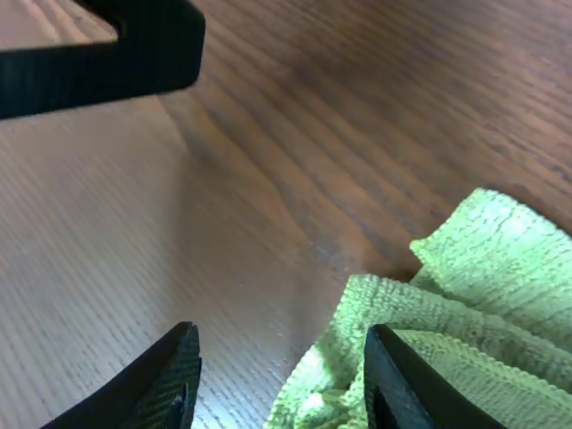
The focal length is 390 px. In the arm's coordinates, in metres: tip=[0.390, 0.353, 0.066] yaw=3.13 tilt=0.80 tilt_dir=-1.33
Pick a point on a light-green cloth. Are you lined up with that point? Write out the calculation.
Light-green cloth: pixel (539, 334)
Spot straight below the gripper: (310, 352)
Gap right in the picture ≈ 0.077 m
Gap up in the picture ≈ 0.006 m
Picture right, in the arm's axes = (cos(yaw), sin(yaw)) = (cos(3.13), sin(3.13)) = (-1.000, 0.012)
Picture up, in the arm's axes = (-sin(yaw), cos(yaw)) = (-0.012, -1.000)
Move = gap right * picture right + gap up * picture up = 0.077 * (-1.000, 0.012) + 0.006 * (-0.012, -1.000) = (-0.077, -0.005) m
Target = tip + move = (0.390, 0.353) + (-0.077, -0.005) = (0.313, 0.348) m
Length of the move = sqrt((-0.077)^2 + (-0.005)^2) = 0.077 m
Lined up (within 0.02 m)? 0.077 >= 0.02, so no
